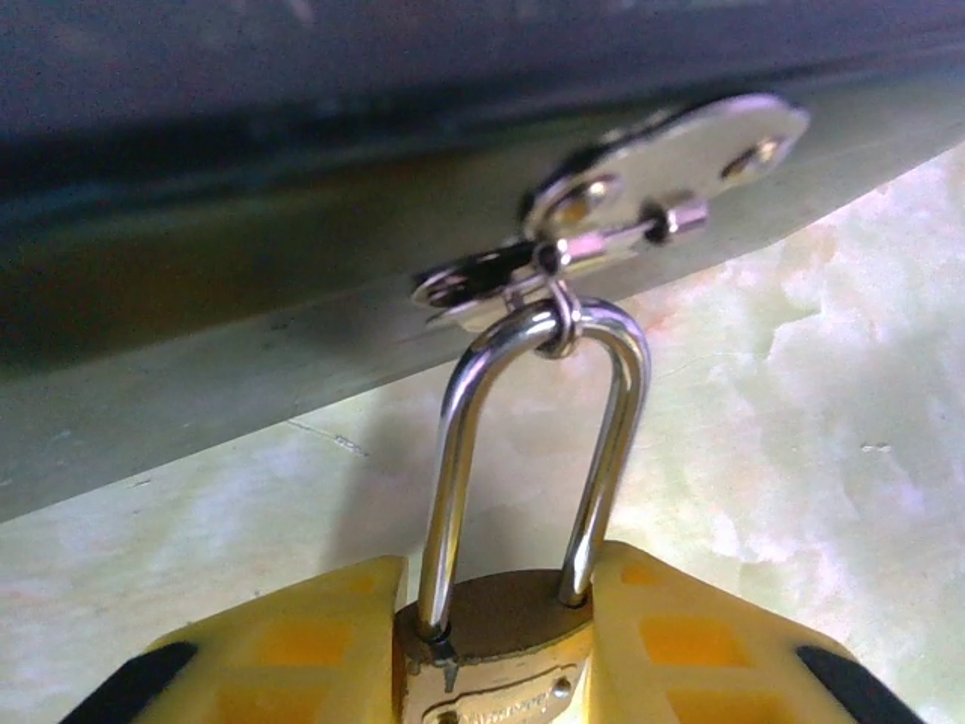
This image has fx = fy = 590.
**Question:** How far off is the small brass padlock at x=510, y=655 from the hand's fingertips? A rough figure will do.
**Answer:** Approximately 2 cm.

